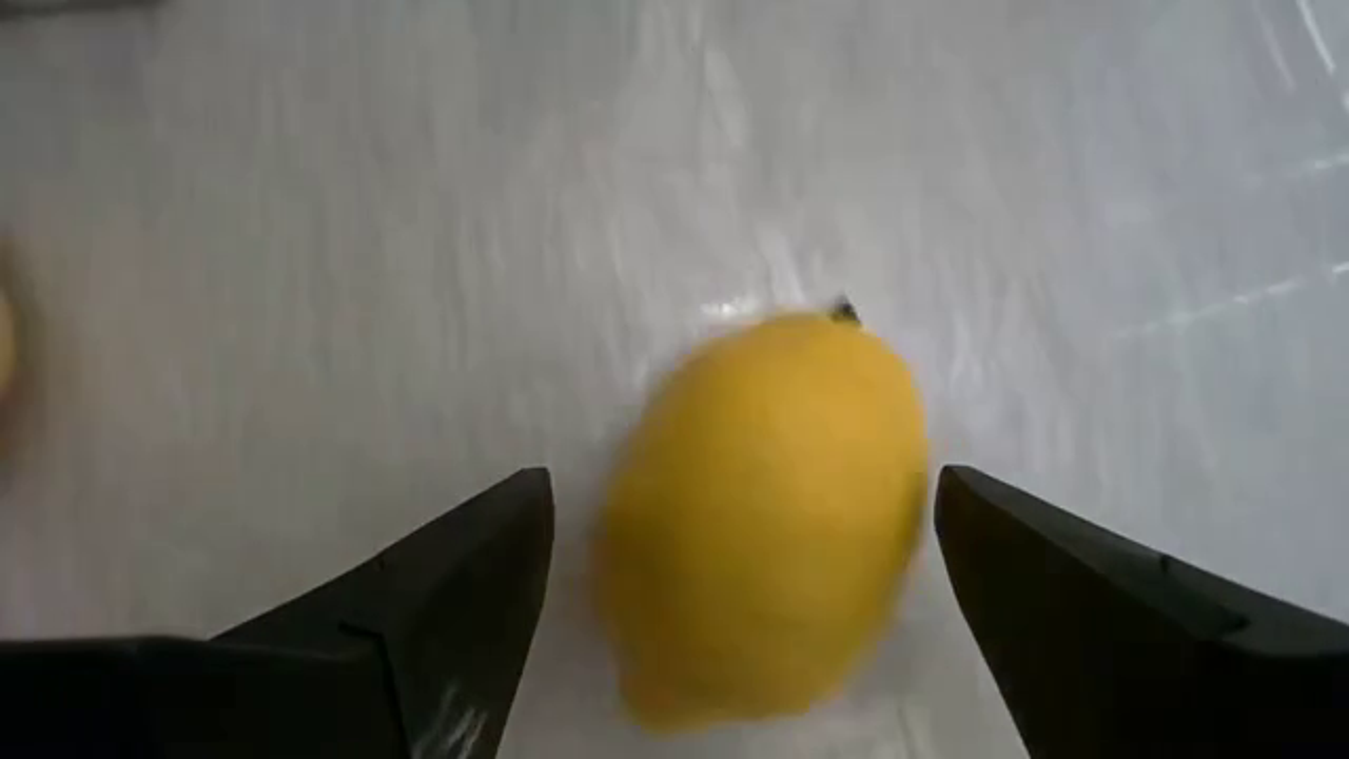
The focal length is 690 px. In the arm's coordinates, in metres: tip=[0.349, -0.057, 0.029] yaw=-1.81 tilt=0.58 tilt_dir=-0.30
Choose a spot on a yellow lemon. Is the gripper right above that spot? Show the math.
Yellow lemon: at (764, 507)
Where the gripper would land: (741, 498)
Offset right in the image ≈ 0.004 m
Offset up in the image ≈ -0.002 m
Image right, in the arm's axes = (cos(yaw), sin(yaw)) = (cos(-1.81), sin(-1.81)) = (-0.237, -0.972)
Image up, in the arm's axes = (-sin(yaw), cos(yaw)) = (0.972, -0.237)
Move = offset right × image right + offset up × image up = 0.004 × (-0.237, -0.972) + (-0.002) × (0.972, -0.237) = (-0.003, -0.003) m
New position = tip + move = (0.349, -0.057) + (-0.003, -0.003) = (0.346, -0.060) m
Distance to move = √((-0.003)² + (-0.003)²) = 0.004 m
Lined up (within 0.02 m)? 0.004 < 0.02, so yes
